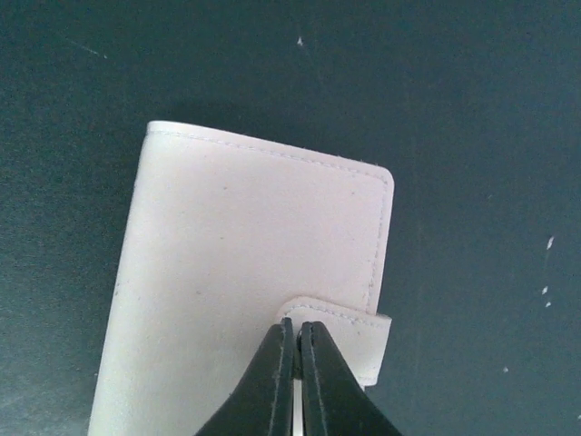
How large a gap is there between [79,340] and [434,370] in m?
0.125

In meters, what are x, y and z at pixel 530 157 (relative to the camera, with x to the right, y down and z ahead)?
(0.104, -0.026, 0.150)

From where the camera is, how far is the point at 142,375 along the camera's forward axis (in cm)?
9.3

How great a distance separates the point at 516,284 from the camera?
0.150 metres

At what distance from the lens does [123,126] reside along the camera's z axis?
0.100 metres

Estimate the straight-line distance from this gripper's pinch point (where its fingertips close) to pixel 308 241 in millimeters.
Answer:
28

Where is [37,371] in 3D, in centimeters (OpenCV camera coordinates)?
(-6.8, 4.1, 9.5)

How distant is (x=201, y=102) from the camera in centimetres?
10.6

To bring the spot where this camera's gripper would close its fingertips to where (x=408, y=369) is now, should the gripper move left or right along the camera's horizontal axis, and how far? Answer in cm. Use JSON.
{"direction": "right", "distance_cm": 4.3}

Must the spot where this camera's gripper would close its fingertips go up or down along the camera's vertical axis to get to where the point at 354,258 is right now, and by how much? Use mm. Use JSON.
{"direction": "up", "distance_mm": 22}

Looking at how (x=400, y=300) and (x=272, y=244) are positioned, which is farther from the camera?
(x=400, y=300)

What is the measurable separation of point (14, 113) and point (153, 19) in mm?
45

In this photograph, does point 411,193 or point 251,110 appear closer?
point 251,110

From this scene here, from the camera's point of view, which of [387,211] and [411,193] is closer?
[387,211]

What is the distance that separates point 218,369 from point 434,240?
91mm

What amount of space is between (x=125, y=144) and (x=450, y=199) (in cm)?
11.6

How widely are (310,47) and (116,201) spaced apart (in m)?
0.078

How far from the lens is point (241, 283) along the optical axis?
97mm

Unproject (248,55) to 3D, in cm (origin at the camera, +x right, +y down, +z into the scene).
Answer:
(-1.2, -5.1, 11.0)

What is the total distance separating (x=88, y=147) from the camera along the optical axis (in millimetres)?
97

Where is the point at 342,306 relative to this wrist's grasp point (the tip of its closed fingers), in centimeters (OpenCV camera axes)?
(1.3, -0.8, 0.7)

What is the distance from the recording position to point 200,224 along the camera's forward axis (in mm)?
94

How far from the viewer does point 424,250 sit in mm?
134

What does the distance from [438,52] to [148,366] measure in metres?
0.144

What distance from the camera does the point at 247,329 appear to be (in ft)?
0.321
